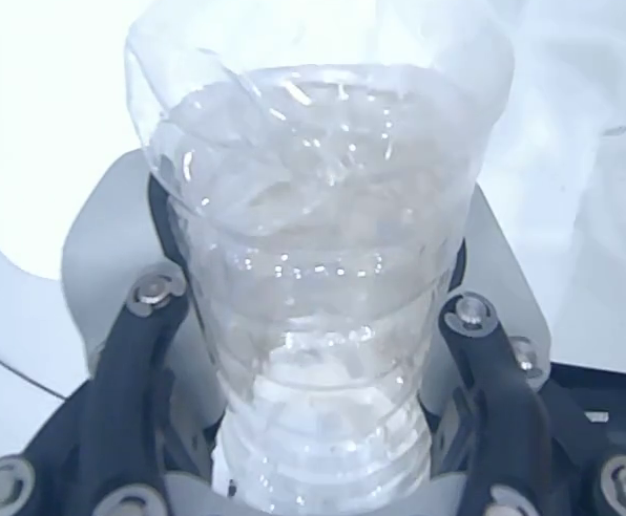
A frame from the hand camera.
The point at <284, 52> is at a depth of 7.0 cm.
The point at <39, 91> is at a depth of 33.4 cm.
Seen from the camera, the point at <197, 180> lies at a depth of 8.4 cm.
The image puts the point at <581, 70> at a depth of 24.8 cm.
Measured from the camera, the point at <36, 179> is 36.6 cm away.
